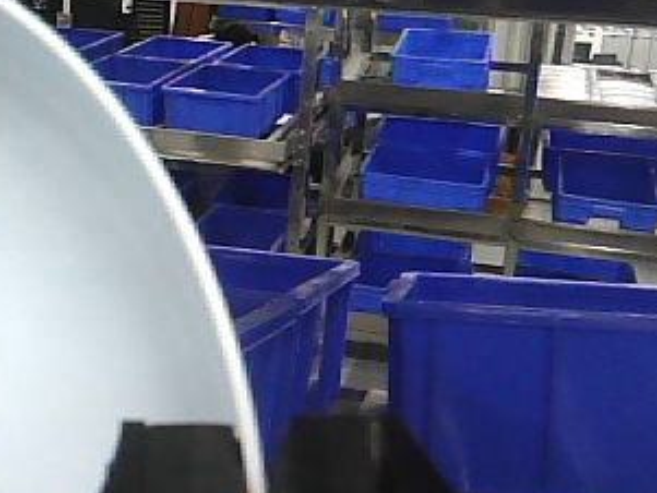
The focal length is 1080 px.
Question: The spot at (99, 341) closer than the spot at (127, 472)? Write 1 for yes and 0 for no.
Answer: 0

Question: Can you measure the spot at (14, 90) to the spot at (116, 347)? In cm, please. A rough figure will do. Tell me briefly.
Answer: ~4 cm

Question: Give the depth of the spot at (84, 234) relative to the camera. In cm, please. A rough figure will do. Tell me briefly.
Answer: Roughly 15 cm.

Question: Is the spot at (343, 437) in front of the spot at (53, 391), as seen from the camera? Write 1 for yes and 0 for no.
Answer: 1

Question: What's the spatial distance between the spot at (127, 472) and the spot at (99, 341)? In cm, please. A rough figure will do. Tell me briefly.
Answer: Estimated: 5 cm.

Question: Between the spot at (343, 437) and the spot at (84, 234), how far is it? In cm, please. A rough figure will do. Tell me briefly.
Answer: 6 cm

